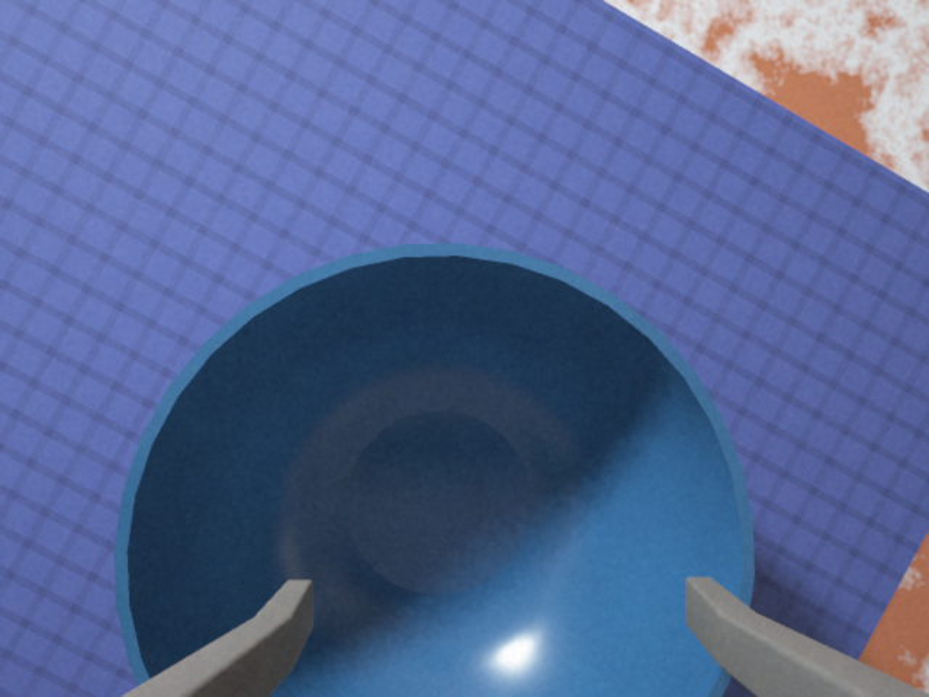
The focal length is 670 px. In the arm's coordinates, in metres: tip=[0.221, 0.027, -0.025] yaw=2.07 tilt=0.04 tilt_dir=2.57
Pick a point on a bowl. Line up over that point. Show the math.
Bowl: pixel (439, 487)
Where the gripper would land: (478, 517)
Offset right in the image ≈ -0.013 m
Offset up in the image ≈ 0.010 m
Image right, in the arm's axes = (cos(yaw), sin(yaw)) = (cos(2.07), sin(2.07)) = (-0.479, 0.878)
Image up, in the arm's axes = (-sin(yaw), cos(yaw)) = (-0.878, -0.479)
Move = offset right · image right + offset up · image up = -0.013 · (-0.479, 0.878) + 0.010 · (-0.878, -0.479) = (-0.003, -0.016) m
Target = tip + move = (0.221, 0.027) + (-0.003, -0.016) = (0.218, 0.011) m
Distance to move = √((-0.003)² + (-0.016)²) = 0.016 m
Lined up before moving (within 0.02 m)? 0.016 < 0.02, so yes
